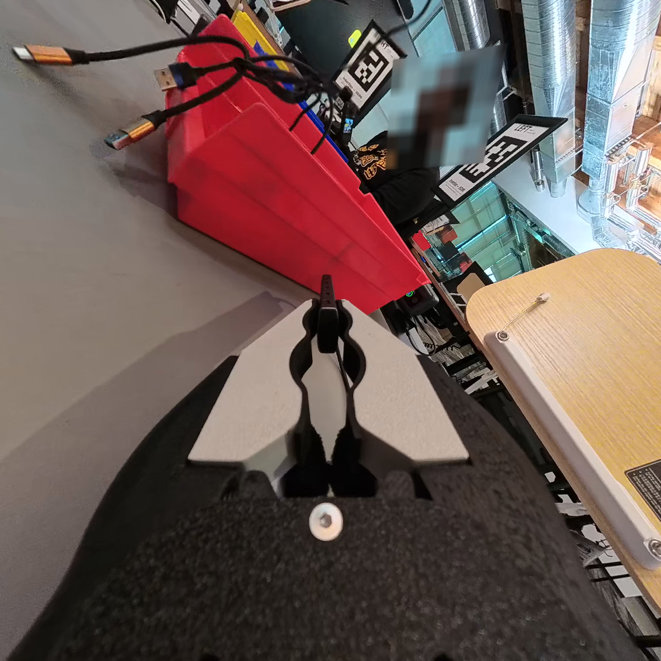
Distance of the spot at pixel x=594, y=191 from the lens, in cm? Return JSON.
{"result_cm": 377.5}
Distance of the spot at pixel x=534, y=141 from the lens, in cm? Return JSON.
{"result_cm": 71.6}
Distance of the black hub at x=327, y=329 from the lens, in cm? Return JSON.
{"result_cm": 12.2}
